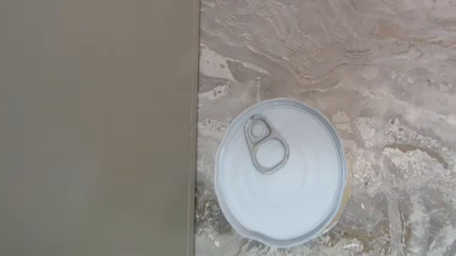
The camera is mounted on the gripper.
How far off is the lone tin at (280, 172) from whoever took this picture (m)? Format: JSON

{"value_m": 0.213}

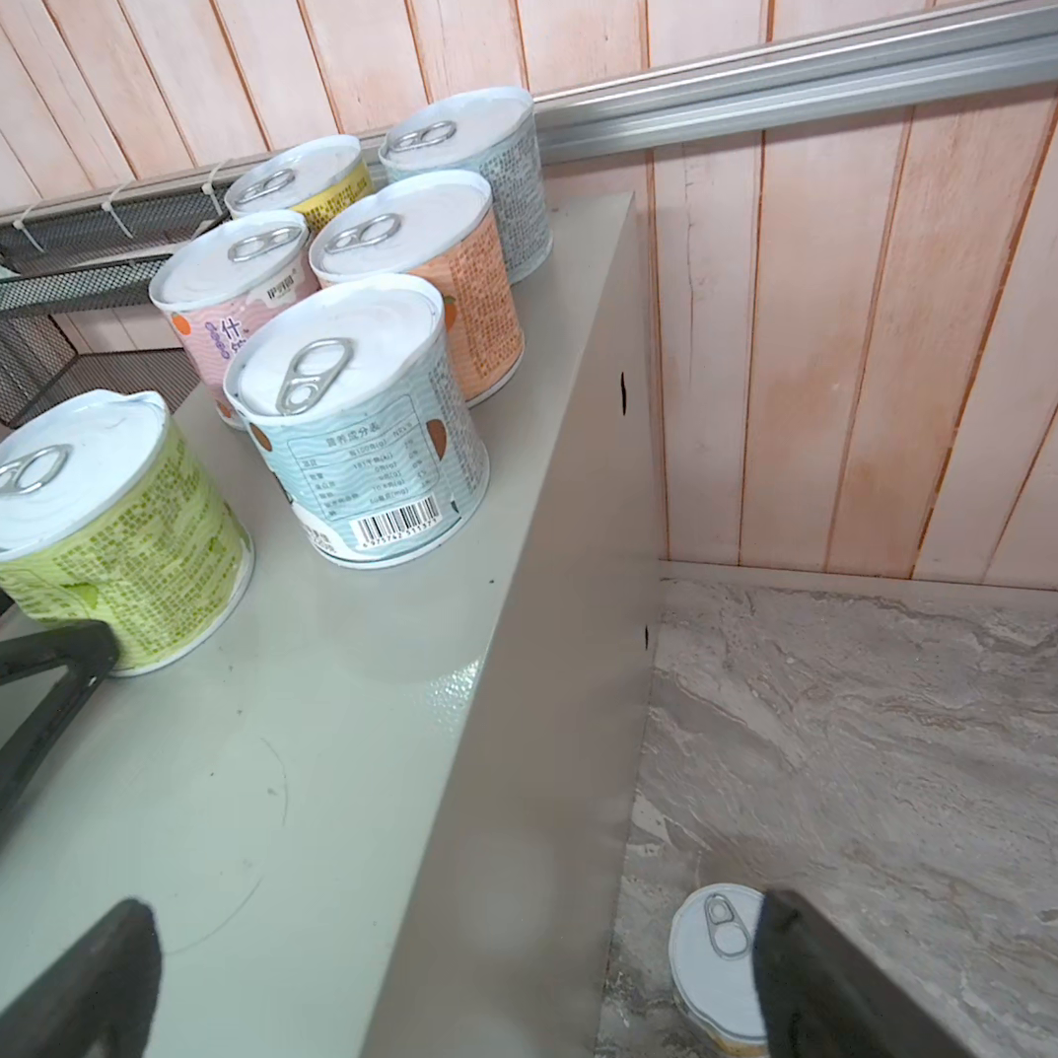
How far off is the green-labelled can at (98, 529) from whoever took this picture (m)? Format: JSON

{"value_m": 0.198}

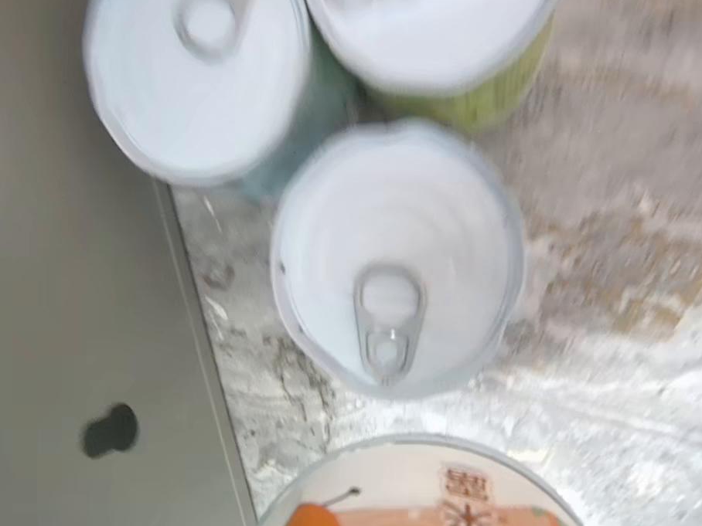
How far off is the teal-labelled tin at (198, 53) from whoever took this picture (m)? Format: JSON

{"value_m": 0.159}

